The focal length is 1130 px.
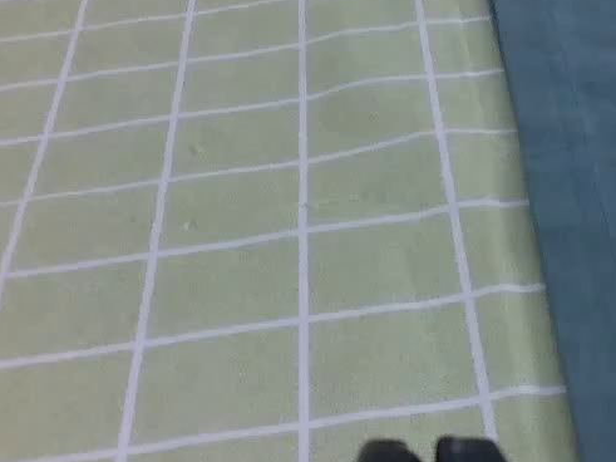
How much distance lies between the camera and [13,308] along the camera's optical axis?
352 mm

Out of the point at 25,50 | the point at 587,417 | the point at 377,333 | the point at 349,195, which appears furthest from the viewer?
the point at 25,50

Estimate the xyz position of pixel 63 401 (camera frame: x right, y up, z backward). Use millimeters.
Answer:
(-67, -47, -318)

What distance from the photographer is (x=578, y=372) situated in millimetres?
287

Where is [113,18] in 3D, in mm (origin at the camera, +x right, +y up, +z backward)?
(-82, 90, -489)

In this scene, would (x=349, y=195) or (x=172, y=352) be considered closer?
(x=172, y=352)

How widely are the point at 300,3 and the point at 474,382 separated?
22.7cm

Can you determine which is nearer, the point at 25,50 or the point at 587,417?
the point at 587,417

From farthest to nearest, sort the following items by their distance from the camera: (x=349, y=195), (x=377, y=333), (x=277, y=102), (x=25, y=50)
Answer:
(x=25, y=50) > (x=277, y=102) > (x=349, y=195) > (x=377, y=333)

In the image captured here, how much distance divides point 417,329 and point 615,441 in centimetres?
6.5

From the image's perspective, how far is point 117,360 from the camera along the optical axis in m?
0.325

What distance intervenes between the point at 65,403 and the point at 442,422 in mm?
105

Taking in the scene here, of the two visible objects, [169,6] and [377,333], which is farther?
[169,6]

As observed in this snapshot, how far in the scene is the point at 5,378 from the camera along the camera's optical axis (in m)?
0.328

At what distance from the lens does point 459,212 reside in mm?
347

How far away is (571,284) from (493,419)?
5.2 cm

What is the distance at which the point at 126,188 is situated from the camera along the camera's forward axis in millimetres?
389

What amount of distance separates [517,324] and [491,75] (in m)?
0.128

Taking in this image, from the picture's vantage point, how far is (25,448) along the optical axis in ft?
1.005

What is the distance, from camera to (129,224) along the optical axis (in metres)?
0.374

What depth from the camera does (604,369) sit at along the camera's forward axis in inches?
11.28

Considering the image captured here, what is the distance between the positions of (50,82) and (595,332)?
252mm

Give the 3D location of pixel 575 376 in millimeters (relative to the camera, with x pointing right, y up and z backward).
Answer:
(69, -37, -287)
